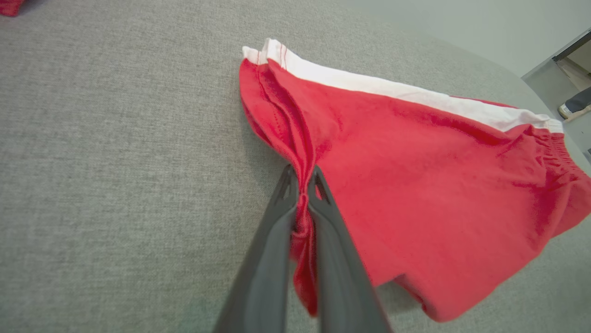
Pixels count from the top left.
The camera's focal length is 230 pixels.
(1) Distance from the spot at pixel (123, 273) to the spot at pixel (444, 274)? Give it in inches.
Solution: approx 6.9 in
(2) Would you say the spot at pixel (185, 58) or the spot at pixel (301, 28) is farther from the camera?
Solution: That's the spot at pixel (301, 28).
(3) Guess how far the spot at pixel (131, 205) is from the lens. Give it in inches.
Solution: The spot at pixel (131, 205) sits about 4.2 in away.
(4) If you measured straight from the spot at pixel (185, 58) to the spot at pixel (131, 205) with a ruler, what would you get? Give it in inches.
Solution: 4.1 in
(5) I want to know how far the spot at pixel (447, 120) is from the spot at pixel (42, 94). Give it in inches.
Solution: Around 11.1 in.
(6) Depth reading at the spot at pixel (447, 120)? Give it in inches.
Solution: Roughly 7.8 in from the viewpoint.
